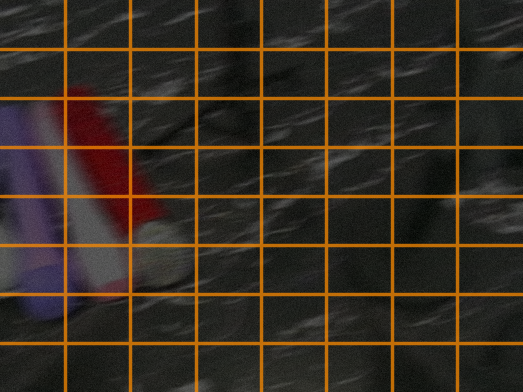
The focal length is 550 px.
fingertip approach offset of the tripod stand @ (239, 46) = 0.294 meters.
